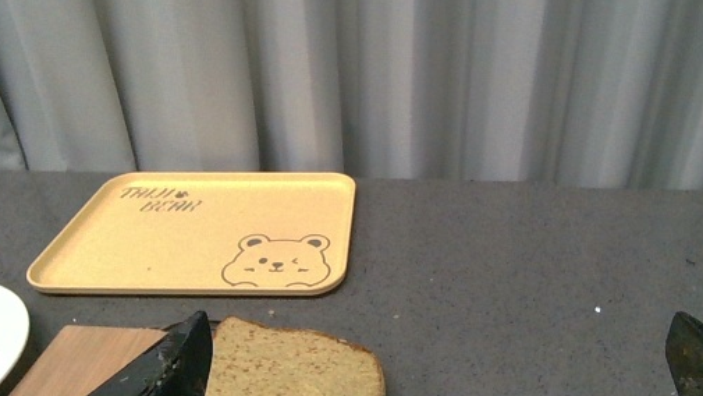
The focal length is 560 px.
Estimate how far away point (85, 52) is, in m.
0.652
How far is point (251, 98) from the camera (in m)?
0.705
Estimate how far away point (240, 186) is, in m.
0.715
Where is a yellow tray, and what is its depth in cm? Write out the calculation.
Position in the image: (224, 233)
Endpoints: (60, 233), (350, 233)
Apparent size = 350 - 60 = 290 px
True size ≈ 31.6 cm
Distance from the camera = focal length · true size / apparent size = 560 · 31.6 / 290 = 61.0 cm
